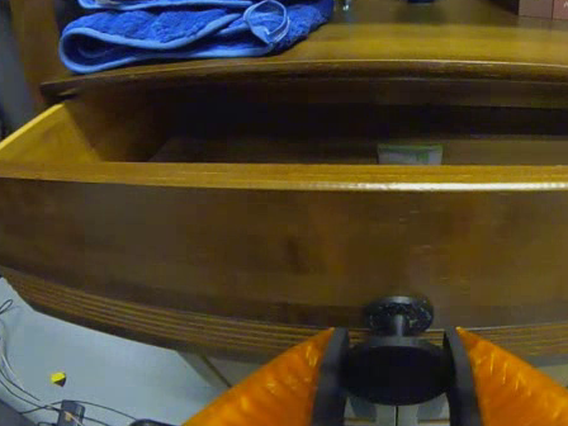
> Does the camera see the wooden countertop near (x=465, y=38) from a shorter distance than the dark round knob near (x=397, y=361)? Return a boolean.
False
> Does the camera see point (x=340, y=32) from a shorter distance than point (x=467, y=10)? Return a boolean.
True
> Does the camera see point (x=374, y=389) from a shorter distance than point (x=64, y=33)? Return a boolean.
True
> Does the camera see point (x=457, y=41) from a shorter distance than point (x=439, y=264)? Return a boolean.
False
